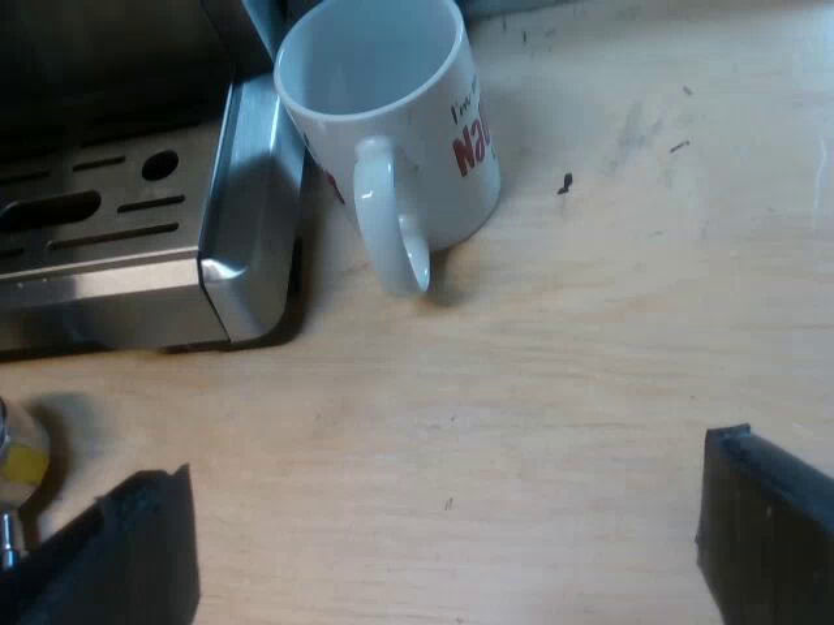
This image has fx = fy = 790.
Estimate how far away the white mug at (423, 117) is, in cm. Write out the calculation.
True size ≈ 7.4 cm
Endpoints: (325, 174), (478, 87)
Size in pixels = sqrt((478 - 325)^2 + (174 - 87)^2) = 176 px
Distance from the camera = focal length * true size / size in pixels = 790 * 7.4 / 176 = 33.2 cm
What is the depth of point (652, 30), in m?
0.424
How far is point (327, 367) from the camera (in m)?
0.366
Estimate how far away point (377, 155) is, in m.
0.314
